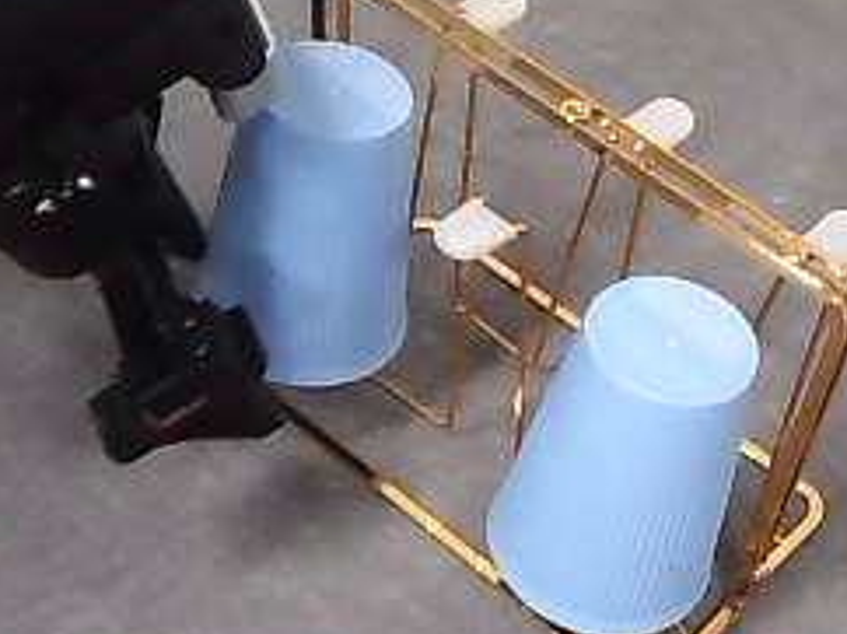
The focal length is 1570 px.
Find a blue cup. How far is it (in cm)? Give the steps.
Location: (610, 499)
Endpoints: (562, 625), (717, 296)
Apparent size = √((717 − 562)² + (625 − 296)²) = 364 px
True size ≈ 12.5 cm
Distance = focal length × true size ÷ apparent size = 1570 × 12.5 ÷ 364 = 53.9 cm
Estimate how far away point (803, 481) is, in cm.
64.6
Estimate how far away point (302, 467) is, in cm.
61.3
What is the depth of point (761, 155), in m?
0.768
